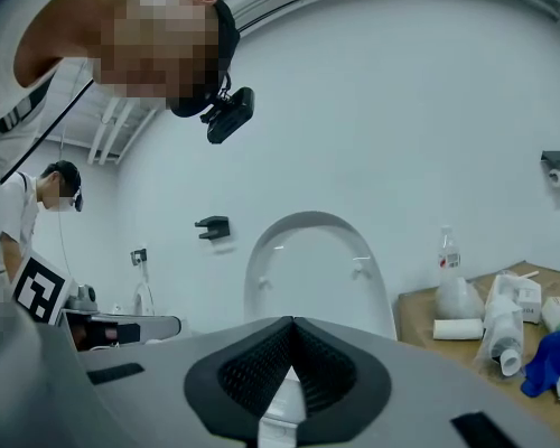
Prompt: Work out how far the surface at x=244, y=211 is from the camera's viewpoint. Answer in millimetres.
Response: Roughly 830 millimetres from the viewpoint.

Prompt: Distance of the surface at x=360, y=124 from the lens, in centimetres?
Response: That's 60.0 centimetres.

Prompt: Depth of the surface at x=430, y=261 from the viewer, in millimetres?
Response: The camera is 446 millimetres from the surface at x=430, y=261.

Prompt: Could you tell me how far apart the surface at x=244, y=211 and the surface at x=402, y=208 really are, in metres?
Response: Roughly 0.684 metres.

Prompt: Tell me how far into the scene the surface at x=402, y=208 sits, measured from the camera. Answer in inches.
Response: Depth: 20.1 inches.

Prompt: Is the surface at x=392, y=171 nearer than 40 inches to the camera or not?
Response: Yes

